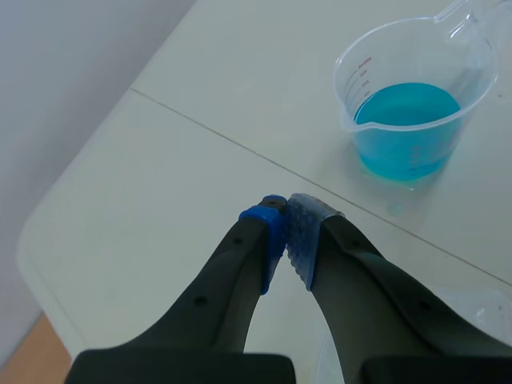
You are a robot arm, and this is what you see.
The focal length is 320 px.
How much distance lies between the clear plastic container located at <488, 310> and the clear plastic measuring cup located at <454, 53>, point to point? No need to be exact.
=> Approx. 173 millimeters.
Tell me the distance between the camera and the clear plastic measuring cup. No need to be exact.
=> Approx. 214 millimeters.
